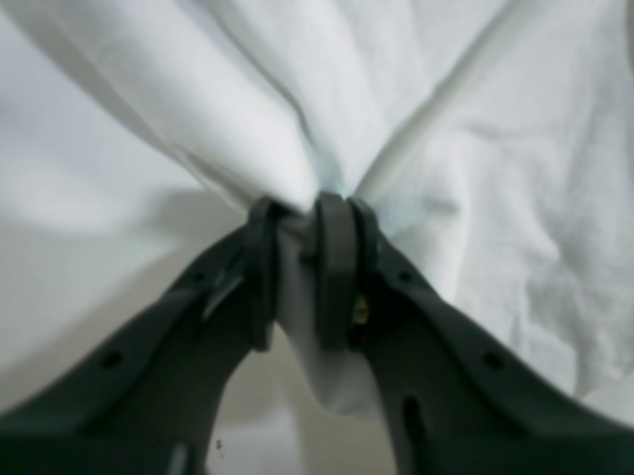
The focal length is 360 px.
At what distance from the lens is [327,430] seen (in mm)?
117

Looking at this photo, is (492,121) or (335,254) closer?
(335,254)

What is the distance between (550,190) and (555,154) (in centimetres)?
1.3

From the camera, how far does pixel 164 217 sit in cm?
10.7

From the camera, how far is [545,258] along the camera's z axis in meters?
0.129

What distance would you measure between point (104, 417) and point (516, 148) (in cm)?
13.6

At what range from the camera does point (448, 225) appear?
11.7cm

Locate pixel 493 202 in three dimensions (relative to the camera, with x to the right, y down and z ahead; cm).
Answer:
(6.0, -1.2, 12.4)

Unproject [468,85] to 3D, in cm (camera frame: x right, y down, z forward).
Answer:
(5.0, -5.0, 11.9)

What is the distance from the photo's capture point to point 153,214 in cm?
10.6

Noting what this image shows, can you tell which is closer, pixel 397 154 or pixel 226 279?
pixel 226 279

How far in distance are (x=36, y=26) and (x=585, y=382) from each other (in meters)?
0.210

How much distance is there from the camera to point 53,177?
96mm

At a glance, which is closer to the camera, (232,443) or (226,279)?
(226,279)

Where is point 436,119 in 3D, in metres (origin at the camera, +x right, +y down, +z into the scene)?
(0.039, -0.039, 0.118)

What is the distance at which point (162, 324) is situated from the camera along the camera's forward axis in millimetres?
65

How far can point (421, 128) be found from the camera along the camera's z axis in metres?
0.118

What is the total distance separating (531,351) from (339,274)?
0.302 feet

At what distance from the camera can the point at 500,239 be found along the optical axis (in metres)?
0.126

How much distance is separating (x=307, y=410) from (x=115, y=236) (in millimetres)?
80

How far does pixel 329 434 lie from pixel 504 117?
12.1 centimetres
